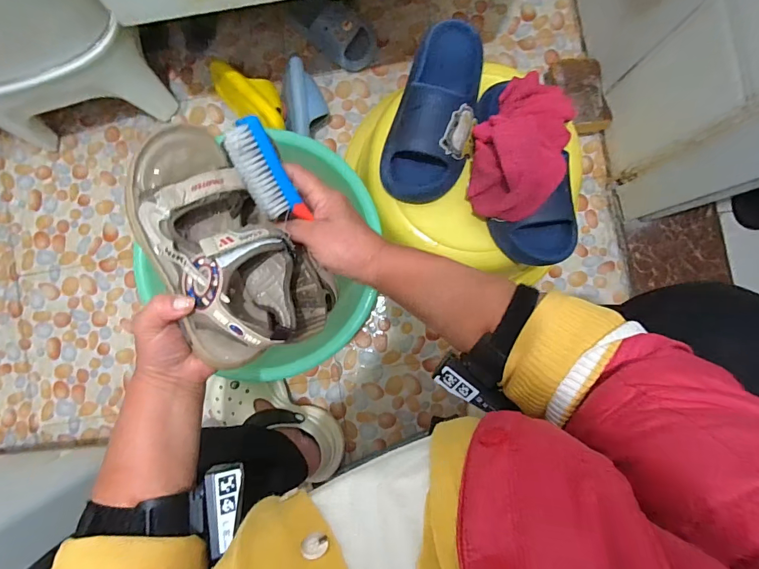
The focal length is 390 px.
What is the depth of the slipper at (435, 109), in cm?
55.5
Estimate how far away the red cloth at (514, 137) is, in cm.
52.9
